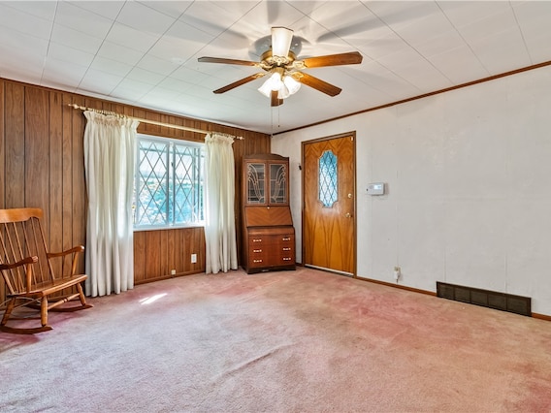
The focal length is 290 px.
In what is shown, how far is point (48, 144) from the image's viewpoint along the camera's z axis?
10.2 ft

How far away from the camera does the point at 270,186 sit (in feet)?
15.5

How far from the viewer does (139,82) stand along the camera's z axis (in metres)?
3.03

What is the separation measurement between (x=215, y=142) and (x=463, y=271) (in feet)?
12.0

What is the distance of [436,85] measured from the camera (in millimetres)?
3195

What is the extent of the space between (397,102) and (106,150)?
11.9ft

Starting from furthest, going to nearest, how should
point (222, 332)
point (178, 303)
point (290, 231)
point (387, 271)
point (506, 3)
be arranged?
point (290, 231), point (387, 271), point (178, 303), point (222, 332), point (506, 3)

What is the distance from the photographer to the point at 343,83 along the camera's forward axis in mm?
3091

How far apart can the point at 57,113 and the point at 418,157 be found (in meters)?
4.20

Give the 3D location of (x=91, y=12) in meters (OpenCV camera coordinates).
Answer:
(-1.21, -1.28, 1.88)

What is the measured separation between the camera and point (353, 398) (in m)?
1.62

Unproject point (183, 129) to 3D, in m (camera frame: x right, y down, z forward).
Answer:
(-1.34, -1.13, 4.21)

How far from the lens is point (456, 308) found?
2991 mm

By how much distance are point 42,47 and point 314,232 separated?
3.87 meters

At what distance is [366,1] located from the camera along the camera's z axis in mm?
1807

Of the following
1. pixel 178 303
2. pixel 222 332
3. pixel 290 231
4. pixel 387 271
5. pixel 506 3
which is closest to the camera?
pixel 506 3

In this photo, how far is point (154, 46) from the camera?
2.31 m

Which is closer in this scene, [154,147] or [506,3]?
[506,3]

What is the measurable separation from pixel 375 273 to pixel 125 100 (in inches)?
155

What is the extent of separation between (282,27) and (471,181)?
8.41ft

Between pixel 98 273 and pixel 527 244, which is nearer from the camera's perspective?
pixel 527 244

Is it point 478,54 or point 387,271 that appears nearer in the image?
point 478,54

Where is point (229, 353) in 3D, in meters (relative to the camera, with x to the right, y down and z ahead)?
(-0.34, 1.07, 2.10)
